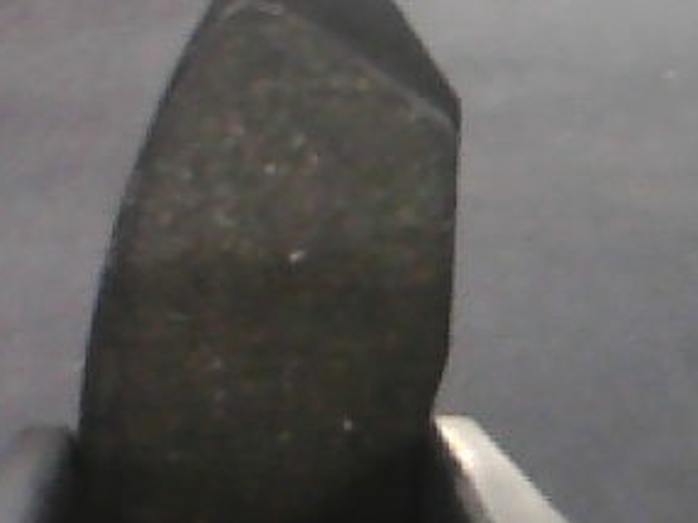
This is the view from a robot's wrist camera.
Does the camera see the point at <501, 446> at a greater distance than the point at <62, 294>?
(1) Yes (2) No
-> (2)
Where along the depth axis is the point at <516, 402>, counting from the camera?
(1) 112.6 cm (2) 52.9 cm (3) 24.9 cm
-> (2)
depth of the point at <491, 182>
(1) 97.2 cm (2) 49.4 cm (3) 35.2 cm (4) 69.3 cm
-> (4)
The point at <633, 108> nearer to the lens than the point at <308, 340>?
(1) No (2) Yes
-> (1)
